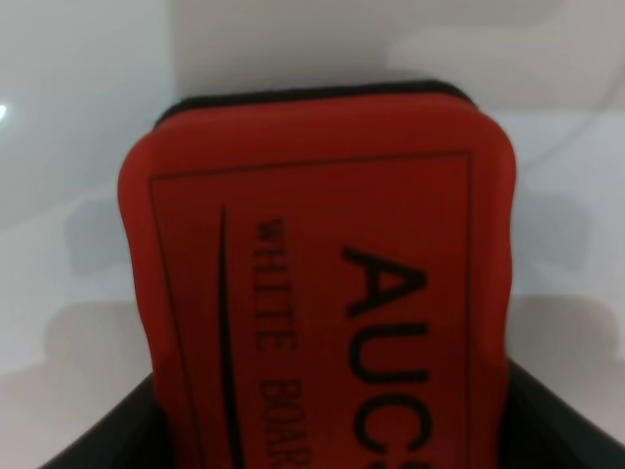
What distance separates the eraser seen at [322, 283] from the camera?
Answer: Approx. 3.2 inches.
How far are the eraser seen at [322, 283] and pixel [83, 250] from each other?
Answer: Approx. 1.8 inches.
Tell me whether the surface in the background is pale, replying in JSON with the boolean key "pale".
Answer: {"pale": true}
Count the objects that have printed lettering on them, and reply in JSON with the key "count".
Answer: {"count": 1}
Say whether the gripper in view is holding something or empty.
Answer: The gripper is holding something.
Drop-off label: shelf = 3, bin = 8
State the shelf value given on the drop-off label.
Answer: The shelf value is 3.
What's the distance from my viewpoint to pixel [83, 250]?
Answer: Approx. 4.0 inches.
